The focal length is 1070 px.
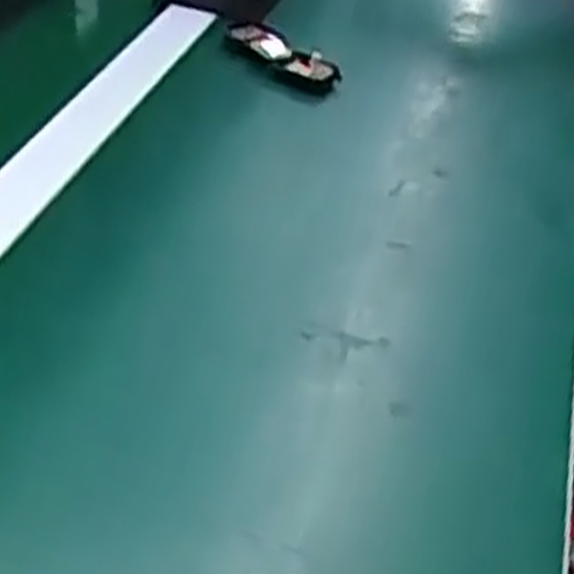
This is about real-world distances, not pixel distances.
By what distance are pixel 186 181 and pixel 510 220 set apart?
195 mm

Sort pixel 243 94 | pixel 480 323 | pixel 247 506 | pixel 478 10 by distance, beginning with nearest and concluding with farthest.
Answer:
pixel 247 506 → pixel 480 323 → pixel 243 94 → pixel 478 10

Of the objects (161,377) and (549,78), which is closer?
(161,377)

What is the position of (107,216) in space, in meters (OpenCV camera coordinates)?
(-0.100, -0.039, 0.594)

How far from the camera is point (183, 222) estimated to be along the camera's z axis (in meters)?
0.602

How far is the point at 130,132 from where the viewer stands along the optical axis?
0.665 m

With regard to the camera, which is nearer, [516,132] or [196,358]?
[196,358]

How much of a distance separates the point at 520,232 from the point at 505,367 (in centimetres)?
13.7

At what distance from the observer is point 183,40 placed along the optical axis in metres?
0.880

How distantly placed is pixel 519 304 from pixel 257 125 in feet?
0.795

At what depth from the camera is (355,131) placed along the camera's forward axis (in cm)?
75.6

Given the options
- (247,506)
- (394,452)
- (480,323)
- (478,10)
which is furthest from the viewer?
(478,10)

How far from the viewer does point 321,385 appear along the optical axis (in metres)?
0.517

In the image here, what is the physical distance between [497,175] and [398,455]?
278 millimetres

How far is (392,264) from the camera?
619 millimetres

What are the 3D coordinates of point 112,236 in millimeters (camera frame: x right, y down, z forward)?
(-95, -27, 580)

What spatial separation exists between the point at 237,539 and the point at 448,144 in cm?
39.8

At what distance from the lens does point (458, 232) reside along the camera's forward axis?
0.651 metres

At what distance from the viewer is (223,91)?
75.4 centimetres

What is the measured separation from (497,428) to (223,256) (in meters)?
0.178

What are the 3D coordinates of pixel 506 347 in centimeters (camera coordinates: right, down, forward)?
(10.7, 3.0, 53.9)

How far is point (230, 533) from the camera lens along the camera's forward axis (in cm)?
42.4

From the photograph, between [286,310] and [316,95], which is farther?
[316,95]
